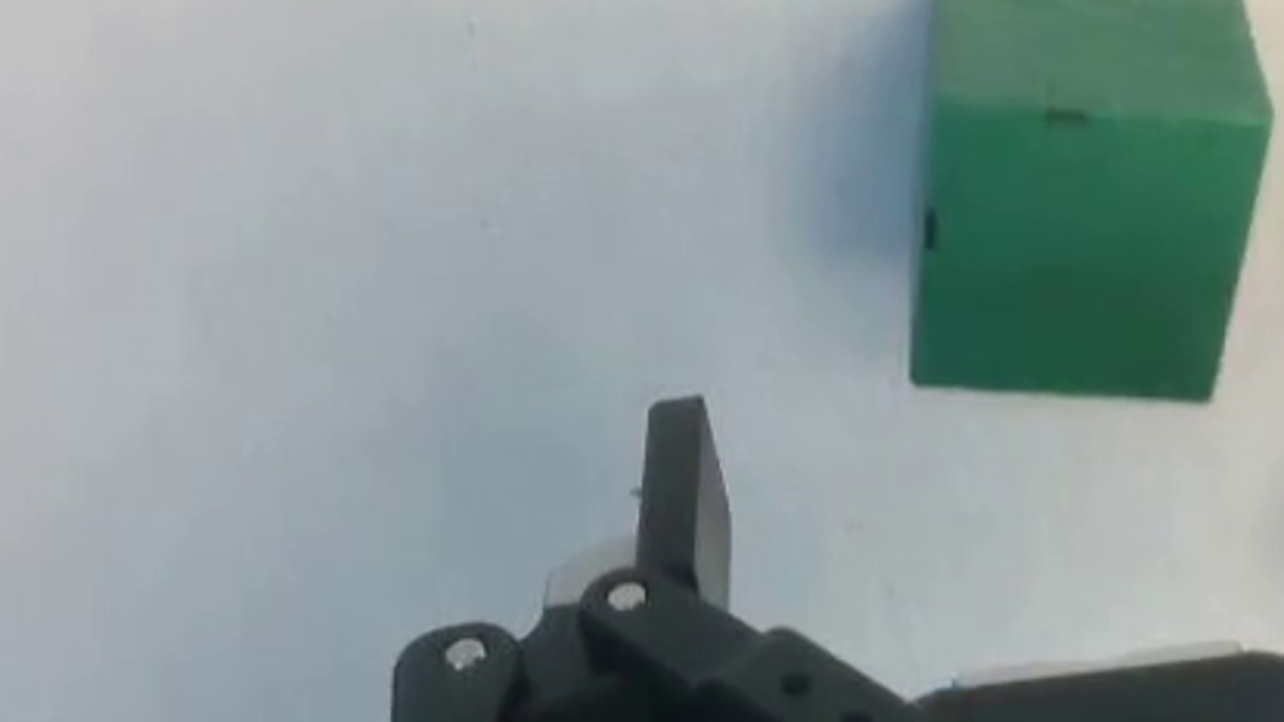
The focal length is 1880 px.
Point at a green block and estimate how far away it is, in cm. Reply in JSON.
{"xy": [1083, 181], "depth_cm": 27.6}
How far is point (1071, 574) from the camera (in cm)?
39.0
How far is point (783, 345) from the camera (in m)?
0.356
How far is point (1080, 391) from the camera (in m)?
0.303
